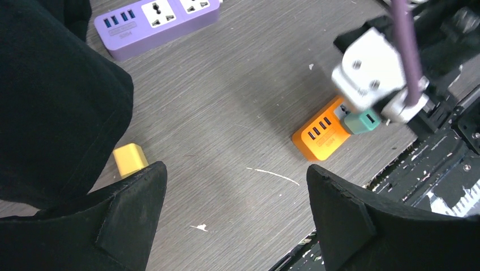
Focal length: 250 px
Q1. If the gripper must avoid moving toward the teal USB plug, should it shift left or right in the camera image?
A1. Left.

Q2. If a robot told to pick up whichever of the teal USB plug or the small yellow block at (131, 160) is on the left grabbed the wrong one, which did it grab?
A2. The teal USB plug.

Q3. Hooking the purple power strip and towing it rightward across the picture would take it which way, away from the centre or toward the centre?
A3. Toward the centre.

